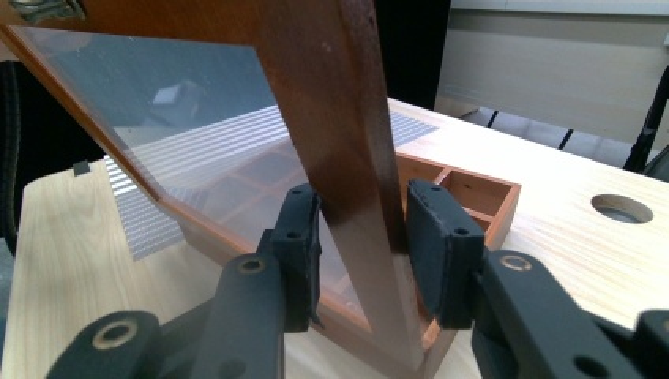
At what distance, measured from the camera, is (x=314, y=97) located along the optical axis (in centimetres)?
6.6

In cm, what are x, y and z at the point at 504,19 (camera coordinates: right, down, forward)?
(74.8, -74.4, 149.7)

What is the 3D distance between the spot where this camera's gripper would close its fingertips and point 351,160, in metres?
0.041

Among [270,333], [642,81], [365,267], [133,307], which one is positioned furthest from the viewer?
[642,81]

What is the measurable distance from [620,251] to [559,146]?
1705 mm

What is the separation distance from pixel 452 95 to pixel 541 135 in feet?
1.903

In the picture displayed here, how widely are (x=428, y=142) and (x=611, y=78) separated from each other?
119.7 centimetres

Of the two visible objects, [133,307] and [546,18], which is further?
[546,18]

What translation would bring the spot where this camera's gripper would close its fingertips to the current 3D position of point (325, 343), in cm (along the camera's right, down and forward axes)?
(-1.5, 10.5, 13.4)

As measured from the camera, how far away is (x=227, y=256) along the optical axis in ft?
0.961

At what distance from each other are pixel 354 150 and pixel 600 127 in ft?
5.378

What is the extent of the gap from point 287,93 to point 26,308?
14.22 inches

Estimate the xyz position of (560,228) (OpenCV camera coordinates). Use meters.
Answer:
(0.219, 0.038, 0.329)

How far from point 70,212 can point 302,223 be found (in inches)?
18.29

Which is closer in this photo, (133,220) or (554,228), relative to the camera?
(554,228)

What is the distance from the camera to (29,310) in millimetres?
292

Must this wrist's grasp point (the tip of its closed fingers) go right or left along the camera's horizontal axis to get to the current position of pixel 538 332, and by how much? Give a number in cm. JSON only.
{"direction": "right", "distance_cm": 2.1}

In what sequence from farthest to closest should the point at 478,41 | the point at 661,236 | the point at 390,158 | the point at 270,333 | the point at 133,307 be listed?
the point at 478,41 → the point at 661,236 → the point at 133,307 → the point at 390,158 → the point at 270,333

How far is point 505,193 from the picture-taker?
30.9 centimetres

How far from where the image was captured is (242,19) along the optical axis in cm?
6.3

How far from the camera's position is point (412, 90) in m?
1.473

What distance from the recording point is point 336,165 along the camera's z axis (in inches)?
3.06

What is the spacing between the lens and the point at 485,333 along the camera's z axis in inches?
2.67

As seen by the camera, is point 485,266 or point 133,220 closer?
point 485,266

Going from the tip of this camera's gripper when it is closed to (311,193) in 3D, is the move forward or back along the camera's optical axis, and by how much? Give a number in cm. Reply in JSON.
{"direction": "back", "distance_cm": 2.1}

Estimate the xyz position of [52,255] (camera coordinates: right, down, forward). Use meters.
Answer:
(-0.290, 0.068, 0.351)

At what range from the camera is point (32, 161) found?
1.182 metres
